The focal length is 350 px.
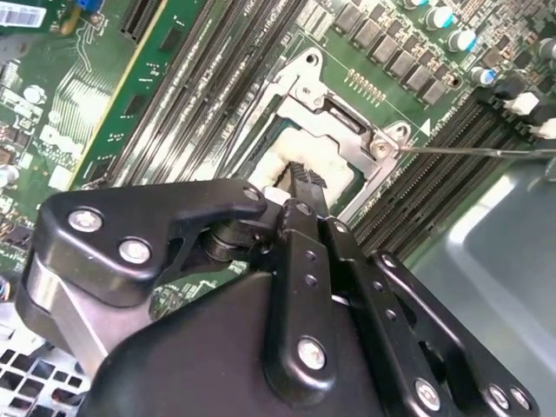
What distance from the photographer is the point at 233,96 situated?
0.156 meters

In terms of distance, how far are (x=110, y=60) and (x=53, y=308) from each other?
0.388 feet

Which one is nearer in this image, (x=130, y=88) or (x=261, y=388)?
(x=261, y=388)

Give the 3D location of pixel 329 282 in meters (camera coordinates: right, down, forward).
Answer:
(0.013, 0.019, 0.086)

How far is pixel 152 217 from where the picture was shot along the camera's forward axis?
0.079 m

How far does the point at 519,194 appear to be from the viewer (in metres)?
0.174

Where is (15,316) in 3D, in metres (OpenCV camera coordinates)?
(-0.171, 0.072, 0.223)

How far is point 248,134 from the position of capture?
0.534ft

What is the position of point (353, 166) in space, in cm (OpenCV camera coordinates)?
(3.8, -2.0, 17.0)

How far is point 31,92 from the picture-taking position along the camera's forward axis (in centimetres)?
15.0

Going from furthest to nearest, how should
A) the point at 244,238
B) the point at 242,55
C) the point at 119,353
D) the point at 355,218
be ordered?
the point at 355,218 → the point at 242,55 → the point at 244,238 → the point at 119,353

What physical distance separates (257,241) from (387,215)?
0.324 ft

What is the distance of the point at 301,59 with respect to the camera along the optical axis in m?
0.151

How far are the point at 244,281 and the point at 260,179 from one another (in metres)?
0.091

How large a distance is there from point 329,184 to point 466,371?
0.102 metres

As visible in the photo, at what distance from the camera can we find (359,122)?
0.162m

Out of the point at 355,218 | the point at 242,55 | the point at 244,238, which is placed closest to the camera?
the point at 244,238

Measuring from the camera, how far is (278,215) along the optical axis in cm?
12.3

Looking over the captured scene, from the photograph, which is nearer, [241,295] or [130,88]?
[241,295]

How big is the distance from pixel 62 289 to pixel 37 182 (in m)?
0.133

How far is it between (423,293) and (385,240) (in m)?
0.085

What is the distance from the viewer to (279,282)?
0.081 meters
